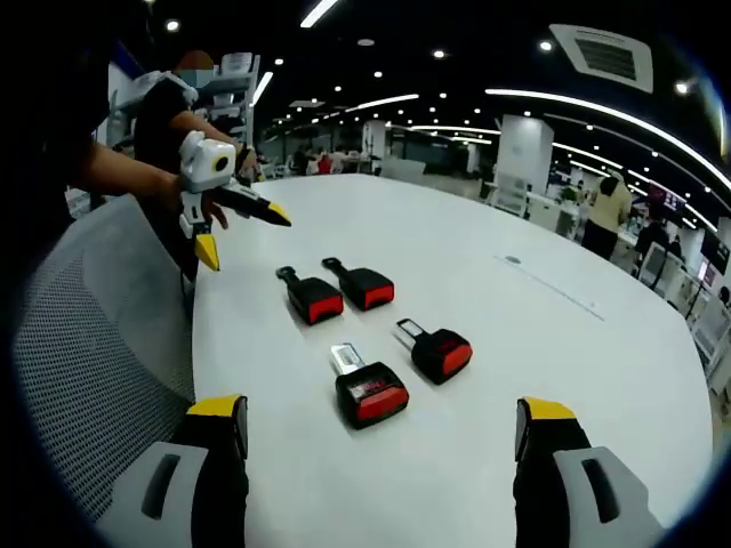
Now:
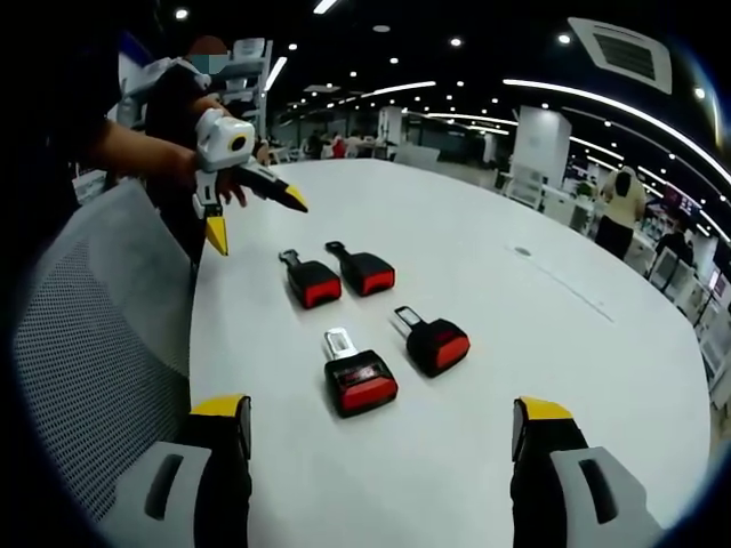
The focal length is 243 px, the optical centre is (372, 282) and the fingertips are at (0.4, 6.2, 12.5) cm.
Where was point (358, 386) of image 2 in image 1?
[371, 397]
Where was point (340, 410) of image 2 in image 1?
[354, 422]
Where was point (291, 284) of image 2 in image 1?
[293, 301]
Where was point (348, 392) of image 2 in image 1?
[363, 403]
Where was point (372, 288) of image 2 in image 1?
[373, 302]
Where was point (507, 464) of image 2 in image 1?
[509, 465]
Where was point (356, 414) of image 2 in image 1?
[370, 425]
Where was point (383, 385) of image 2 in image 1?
[395, 394]
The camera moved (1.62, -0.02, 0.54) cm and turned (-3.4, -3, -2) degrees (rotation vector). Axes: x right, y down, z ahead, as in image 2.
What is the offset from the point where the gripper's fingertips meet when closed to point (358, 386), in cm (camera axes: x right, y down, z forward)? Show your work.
In image 1: (371, 397)
Lens distortion: small
Without the rotation = (371, 397) rotated by (3.4, 3, 2) degrees = (380, 380)
Shift in x = 380 - 358 = 22 px
Pixels from centre = 380 - 372 = 8 px
Depth = (focal length × move right - pixels from centre × move ahead) / shift = (243 × 1.62 - 8 × 0.54) / 22 = (393.66 - 4.32) / 22 = 389.34 / 22 = 17.7 cm
Right of the camera ≈ -1.1 cm
Down from the camera ≈ 8.1 cm
From the fingertips = (right, down, depth) - fingertips = (-1.1, 8.1, 17.7) - (0.4, 6.2, 12.5) = (-1.5, 1.9, 5.2) cm
Between the fingers? no
